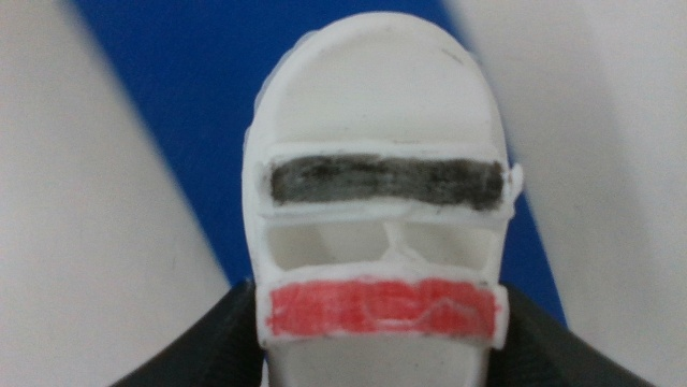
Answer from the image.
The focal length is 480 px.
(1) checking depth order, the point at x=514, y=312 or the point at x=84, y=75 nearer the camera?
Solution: point at x=514, y=312
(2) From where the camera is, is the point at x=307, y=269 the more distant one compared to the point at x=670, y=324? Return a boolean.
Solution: false
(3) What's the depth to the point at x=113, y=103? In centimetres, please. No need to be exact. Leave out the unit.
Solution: 15
